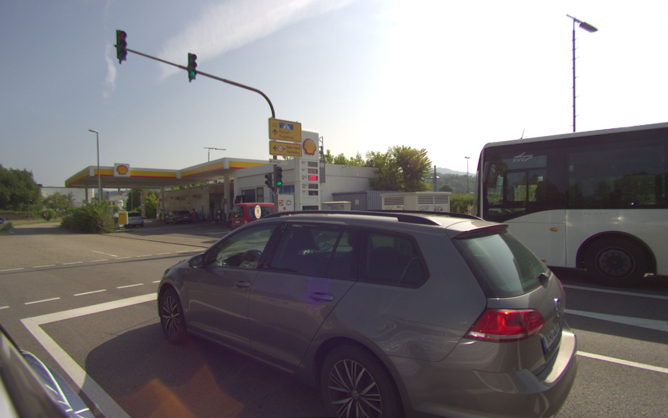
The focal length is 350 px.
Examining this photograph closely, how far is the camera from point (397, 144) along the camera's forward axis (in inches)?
966

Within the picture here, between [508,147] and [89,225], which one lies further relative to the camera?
[89,225]

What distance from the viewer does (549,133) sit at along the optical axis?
7224 mm

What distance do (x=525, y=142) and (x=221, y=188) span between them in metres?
31.8

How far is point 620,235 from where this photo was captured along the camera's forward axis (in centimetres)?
642

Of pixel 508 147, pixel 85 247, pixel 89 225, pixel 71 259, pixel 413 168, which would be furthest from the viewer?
pixel 89 225

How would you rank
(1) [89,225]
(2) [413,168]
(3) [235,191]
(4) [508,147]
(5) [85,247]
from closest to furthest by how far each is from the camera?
1. (4) [508,147]
2. (5) [85,247]
3. (2) [413,168]
4. (1) [89,225]
5. (3) [235,191]

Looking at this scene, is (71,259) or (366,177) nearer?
(71,259)

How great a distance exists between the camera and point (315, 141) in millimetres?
17422

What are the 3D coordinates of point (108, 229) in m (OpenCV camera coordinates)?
(-16.68, 1.61, 26.26)

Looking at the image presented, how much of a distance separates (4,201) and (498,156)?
9951 centimetres

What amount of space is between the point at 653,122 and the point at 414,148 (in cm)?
1756

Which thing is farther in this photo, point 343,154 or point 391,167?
point 343,154

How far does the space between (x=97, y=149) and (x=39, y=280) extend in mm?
26310

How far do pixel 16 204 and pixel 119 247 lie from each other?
293 feet

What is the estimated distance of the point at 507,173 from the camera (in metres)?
7.77

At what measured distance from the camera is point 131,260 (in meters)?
10.6

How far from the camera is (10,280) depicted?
754cm

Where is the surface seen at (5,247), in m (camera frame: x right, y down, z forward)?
(-14.37, 1.71, 15.43)

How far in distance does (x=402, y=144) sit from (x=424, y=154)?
70.9 inches

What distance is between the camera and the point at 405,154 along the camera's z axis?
24.4 meters

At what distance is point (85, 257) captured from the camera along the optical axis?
37.6ft

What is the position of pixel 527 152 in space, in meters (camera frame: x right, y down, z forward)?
(4.32, -1.17, 7.56)
